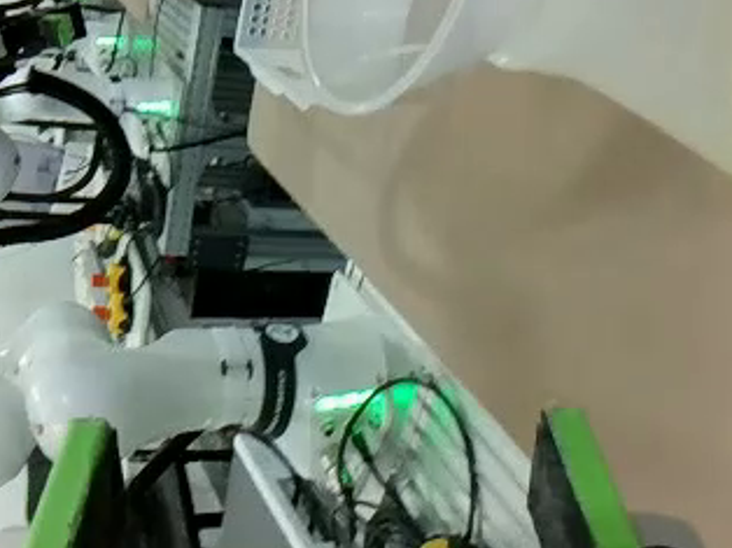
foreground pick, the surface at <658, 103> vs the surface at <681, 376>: the surface at <658, 103>
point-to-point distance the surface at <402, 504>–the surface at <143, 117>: 130.8 cm
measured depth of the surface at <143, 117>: 190.1 cm
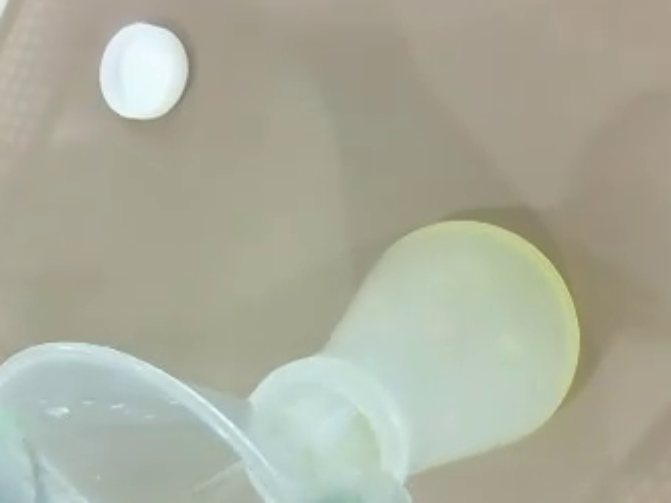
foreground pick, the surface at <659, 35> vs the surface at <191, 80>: the surface at <659, 35>
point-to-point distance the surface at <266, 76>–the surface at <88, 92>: 12.5 cm
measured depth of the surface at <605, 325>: 31.3 cm
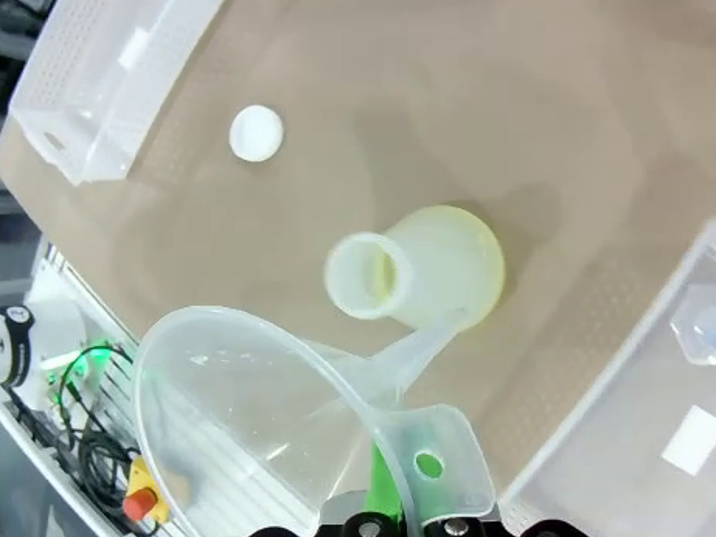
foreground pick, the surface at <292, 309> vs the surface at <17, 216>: the surface at <292, 309>
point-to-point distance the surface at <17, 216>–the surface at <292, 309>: 212.1 cm
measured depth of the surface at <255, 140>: 52.8 cm
